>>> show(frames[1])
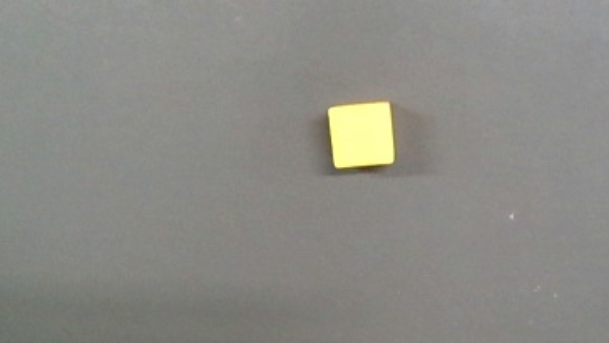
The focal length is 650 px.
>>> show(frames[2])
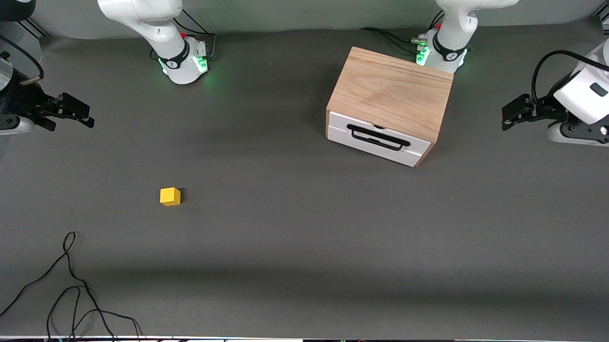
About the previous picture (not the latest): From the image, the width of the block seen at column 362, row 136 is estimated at 0.052 meters.
